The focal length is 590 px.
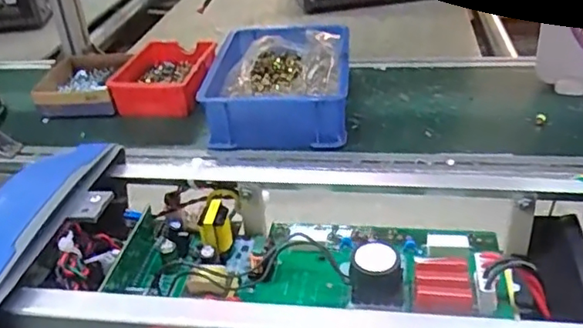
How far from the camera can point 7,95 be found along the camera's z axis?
3.668ft

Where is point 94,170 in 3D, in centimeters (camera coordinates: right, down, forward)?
(-11.5, 0.4, 34.2)

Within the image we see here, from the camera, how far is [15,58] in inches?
49.64

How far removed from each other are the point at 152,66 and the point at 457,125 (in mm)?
546

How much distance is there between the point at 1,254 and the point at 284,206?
417 millimetres

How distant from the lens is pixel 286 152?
84.3cm

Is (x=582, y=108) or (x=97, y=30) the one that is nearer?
(x=582, y=108)

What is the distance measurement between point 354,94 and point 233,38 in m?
0.24

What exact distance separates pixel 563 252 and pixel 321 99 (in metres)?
0.52

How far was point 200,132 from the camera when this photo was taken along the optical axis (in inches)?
37.54

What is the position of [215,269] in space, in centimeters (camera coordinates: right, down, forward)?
(-4.1, 5.7, 31.5)

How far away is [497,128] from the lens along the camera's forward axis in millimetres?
866

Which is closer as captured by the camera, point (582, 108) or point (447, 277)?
point (447, 277)

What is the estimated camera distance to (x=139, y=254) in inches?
13.81

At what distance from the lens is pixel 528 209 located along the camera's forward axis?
32.4 centimetres

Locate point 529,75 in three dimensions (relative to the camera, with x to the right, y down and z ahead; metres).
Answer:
(0.410, -0.152, 1.009)

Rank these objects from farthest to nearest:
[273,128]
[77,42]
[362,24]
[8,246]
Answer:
[362,24], [77,42], [273,128], [8,246]

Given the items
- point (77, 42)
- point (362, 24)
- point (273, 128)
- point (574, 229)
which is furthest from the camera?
point (362, 24)

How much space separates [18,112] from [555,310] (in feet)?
3.31

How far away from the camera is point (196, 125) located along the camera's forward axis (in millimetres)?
956

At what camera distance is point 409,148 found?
0.84 meters

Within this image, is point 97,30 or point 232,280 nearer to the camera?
point 232,280

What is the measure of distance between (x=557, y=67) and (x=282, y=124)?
474mm
